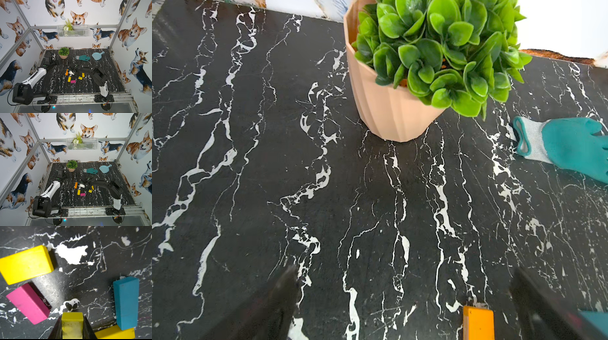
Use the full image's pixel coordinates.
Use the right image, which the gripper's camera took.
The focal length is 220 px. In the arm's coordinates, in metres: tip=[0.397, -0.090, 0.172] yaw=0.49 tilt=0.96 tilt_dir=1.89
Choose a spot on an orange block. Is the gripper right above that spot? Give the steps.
Orange block: at (477, 331)
Spot straight below the gripper: (373, 276)
Gap right in the picture ≈ 0.107 m
Gap up in the picture ≈ -0.047 m
Picture right, in the arm's axes = (cos(yaw), sin(yaw)) = (cos(0.49), sin(0.49)) = (0.882, 0.471)
Picture up, in the arm's axes = (-sin(yaw), cos(yaw)) = (-0.471, 0.882)
Move = gap right × picture right + gap up × picture up = 0.107 × (0.882, 0.471) + (-0.047) × (-0.471, 0.882) = (0.117, 0.009) m
New position = tip + move = (0.397, -0.090) + (0.117, 0.009) = (0.514, -0.081) m
Length of the move = √(0.117² + 0.009²) = 0.117 m
Lined up (within 0.02 m)? 0.117 ≥ 0.02, so no
